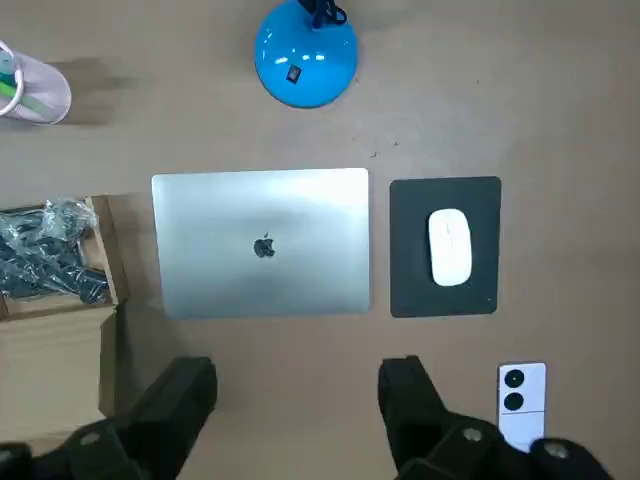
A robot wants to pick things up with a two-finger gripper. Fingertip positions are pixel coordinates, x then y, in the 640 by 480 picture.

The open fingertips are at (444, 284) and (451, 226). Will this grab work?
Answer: No

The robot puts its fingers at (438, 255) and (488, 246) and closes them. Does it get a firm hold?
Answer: No

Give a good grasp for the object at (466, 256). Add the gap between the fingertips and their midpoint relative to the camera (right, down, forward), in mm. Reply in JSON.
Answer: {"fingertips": [[421, 249], [472, 243]], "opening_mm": 76, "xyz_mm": [181, 3, 567]}

